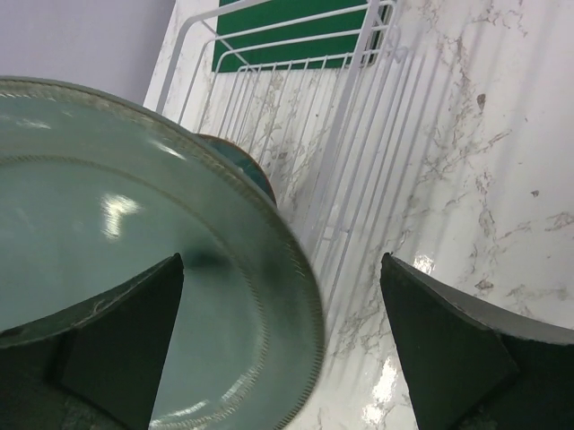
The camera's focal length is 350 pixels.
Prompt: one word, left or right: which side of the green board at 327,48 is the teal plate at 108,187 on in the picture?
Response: Left

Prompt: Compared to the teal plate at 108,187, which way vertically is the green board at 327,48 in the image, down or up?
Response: Up

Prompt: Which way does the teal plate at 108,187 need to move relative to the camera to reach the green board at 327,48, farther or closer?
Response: Farther

